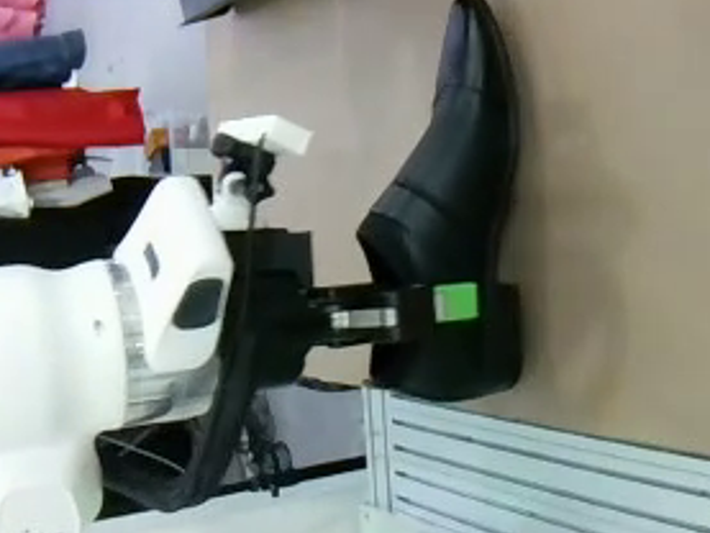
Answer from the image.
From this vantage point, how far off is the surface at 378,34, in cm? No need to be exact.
76cm
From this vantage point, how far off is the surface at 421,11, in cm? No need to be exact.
70cm
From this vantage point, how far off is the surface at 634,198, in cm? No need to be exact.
53cm
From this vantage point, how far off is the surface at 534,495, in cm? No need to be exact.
84cm
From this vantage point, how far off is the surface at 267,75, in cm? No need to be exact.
93cm
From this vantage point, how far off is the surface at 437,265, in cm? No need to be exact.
58cm
